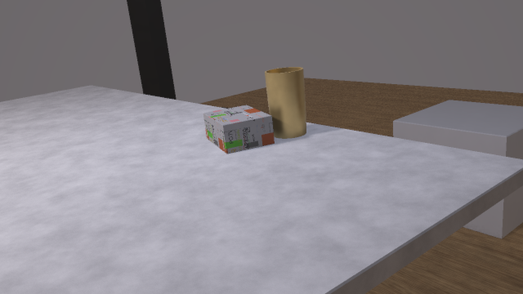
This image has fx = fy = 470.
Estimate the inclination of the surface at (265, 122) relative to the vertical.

0 degrees

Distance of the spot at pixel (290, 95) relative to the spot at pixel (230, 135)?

6 inches

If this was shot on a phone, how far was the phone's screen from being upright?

17 degrees

